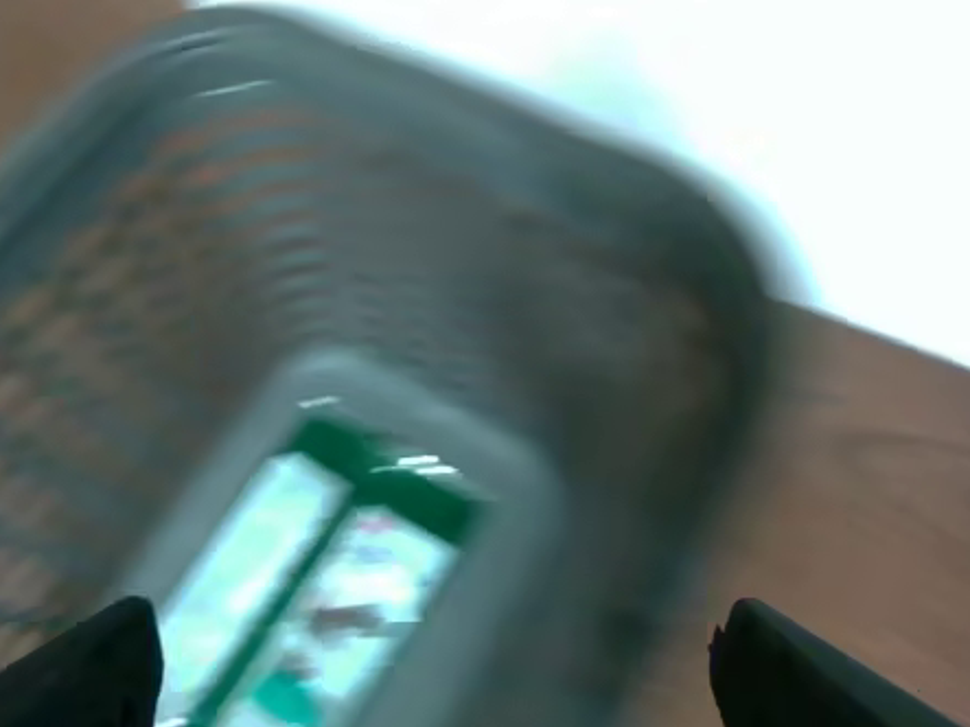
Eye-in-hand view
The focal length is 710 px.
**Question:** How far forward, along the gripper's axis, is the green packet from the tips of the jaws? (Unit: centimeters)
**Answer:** 26.1 centimeters.

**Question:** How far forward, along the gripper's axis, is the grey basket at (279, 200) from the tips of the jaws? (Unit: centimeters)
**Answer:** 32.3 centimeters.

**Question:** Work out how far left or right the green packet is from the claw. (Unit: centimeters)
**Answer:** Left by 8.1 centimeters.

